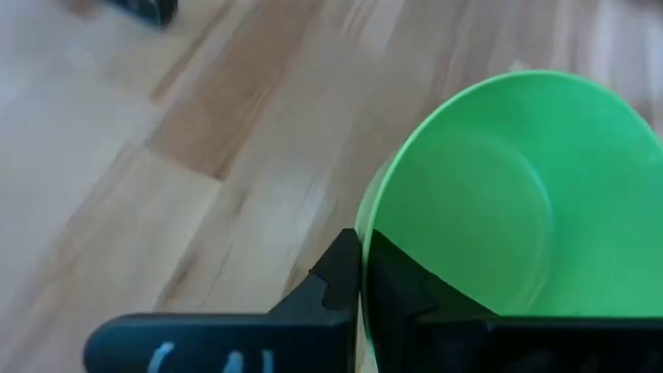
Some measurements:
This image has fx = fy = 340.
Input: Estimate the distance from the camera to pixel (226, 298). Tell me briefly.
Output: Roughly 13.3 cm.
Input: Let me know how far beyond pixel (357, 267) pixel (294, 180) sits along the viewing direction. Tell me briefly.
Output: Around 7.8 cm deeper.
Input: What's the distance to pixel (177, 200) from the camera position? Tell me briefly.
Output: 13.9 cm from the camera.
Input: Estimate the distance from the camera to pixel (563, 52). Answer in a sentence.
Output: The depth is 24.4 cm.
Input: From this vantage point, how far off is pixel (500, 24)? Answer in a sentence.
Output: I'd say 23.4 cm.
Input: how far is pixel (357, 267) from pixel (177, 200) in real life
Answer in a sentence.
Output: My estimate is 9.5 cm.
